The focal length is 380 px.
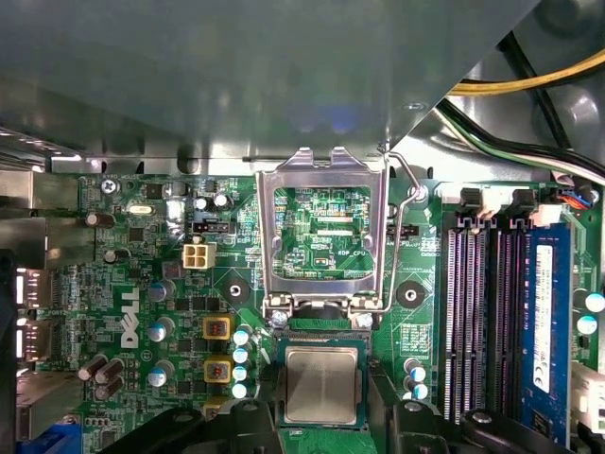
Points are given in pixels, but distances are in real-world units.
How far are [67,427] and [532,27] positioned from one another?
0.892ft

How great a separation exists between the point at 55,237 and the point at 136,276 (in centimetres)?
3.5

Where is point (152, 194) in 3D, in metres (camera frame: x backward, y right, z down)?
(-0.162, -0.064, -0.017)

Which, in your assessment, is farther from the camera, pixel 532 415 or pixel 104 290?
pixel 104 290

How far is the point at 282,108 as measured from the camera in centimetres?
9.6

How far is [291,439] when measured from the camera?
0.529ft

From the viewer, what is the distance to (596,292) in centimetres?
15.1

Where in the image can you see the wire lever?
(398,235)

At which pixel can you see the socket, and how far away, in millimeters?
[321, 337], 156 millimeters

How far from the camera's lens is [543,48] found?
0.549 ft

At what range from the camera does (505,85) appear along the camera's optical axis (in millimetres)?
125

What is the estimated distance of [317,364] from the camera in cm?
15.4

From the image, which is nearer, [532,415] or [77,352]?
[532,415]

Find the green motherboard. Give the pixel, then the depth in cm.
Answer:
(143, 285), 16.3 cm

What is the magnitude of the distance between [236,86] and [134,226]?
0.104 meters

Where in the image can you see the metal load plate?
[267, 228]

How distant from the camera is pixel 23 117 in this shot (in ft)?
0.360

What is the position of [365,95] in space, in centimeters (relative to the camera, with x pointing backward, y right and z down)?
(-8.6, 1.5, -3.2)

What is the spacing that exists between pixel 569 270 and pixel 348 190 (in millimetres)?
85

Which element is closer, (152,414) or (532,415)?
(532,415)

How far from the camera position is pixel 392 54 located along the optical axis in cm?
6.5
